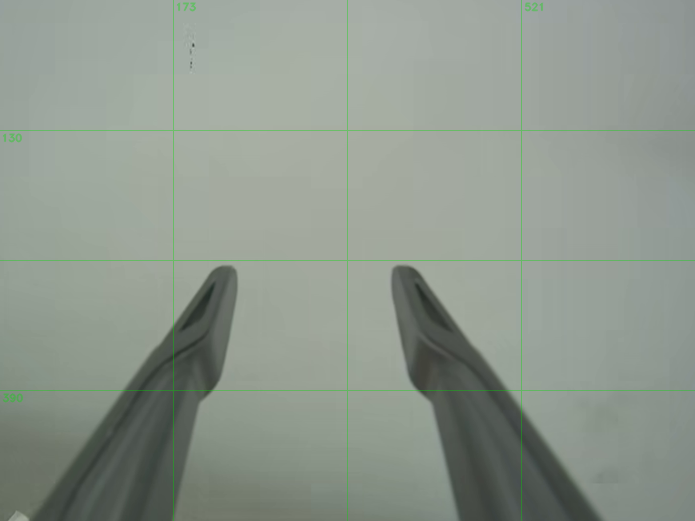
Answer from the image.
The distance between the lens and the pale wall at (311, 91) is 53.1 centimeters.
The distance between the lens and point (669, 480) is 54.9 centimeters.
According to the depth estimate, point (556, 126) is 52.1 centimeters from the camera.
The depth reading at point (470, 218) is 53.6 centimeters.
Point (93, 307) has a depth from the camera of 57.2 centimeters.
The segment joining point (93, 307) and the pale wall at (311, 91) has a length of 46.7 centimeters.
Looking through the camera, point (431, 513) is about 56.9 centimeters away.
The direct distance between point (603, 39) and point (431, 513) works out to 68.1 centimeters.
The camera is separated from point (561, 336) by 54.2 centimeters.
